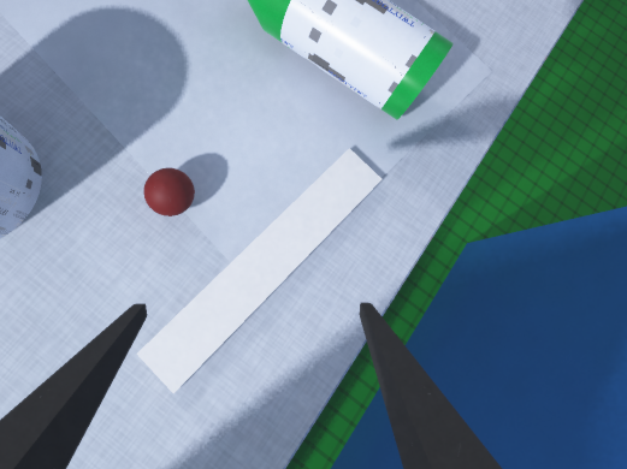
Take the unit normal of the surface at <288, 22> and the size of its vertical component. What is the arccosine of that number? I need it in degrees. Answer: 70 degrees
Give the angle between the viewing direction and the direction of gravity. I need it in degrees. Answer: 13 degrees
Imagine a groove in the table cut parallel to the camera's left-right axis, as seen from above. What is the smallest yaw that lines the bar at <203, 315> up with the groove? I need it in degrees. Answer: 46 degrees
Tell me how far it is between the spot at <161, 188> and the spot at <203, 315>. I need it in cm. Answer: 8.8 centimetres
